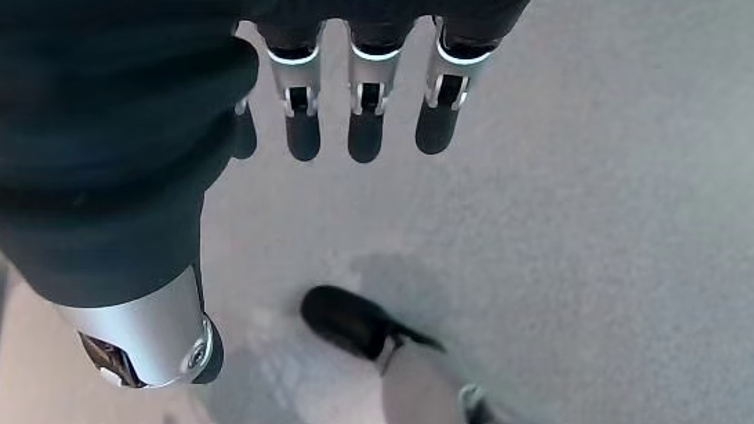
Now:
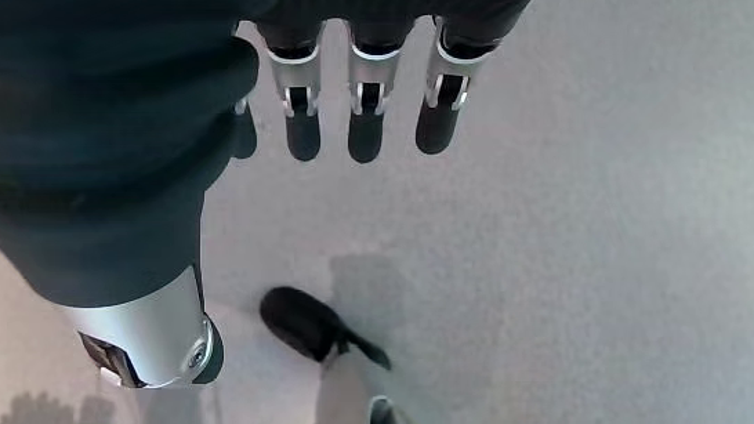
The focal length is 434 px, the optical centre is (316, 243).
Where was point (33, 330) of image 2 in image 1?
[75, 353]
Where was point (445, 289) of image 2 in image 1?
[498, 272]
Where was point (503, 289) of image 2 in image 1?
[562, 266]
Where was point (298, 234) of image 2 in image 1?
[334, 229]
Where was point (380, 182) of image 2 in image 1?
[415, 167]
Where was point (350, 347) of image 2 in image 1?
[406, 341]
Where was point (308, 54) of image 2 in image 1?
on the gripper
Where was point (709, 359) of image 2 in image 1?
out of view
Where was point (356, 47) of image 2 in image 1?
on the gripper
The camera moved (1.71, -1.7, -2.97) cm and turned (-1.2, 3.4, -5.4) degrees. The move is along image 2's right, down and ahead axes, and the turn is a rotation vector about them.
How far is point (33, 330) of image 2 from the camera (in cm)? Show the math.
Same point in image 1: (75, 353)
Lens distortion: small
Corrected for the turn = (75, 353) rotated by (1.2, -3.4, 5.4) degrees = (32, 322)
Parallax in y = 322 - 330 = -8 px, too small to triangulate
Depth: about 61.5 cm
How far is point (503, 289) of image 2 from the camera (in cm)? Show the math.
Same point in image 1: (562, 266)
Lens distortion: small
Corrected for the turn = (562, 266) rotated by (1.2, -3.4, 5.4) degrees = (526, 277)
Parallax in x = 526 - 503 = 23 px
Pixels from centre = 526 - 316 = 210 px
Depth = (focal length * move right - pixels from centre * move ahead) / parallax = (434 * 1.71 - 210 * (-2.97)) / 23 = (742.14 - (-623.7)) / 23 = 1365.84 / 23 = 59.4 cm
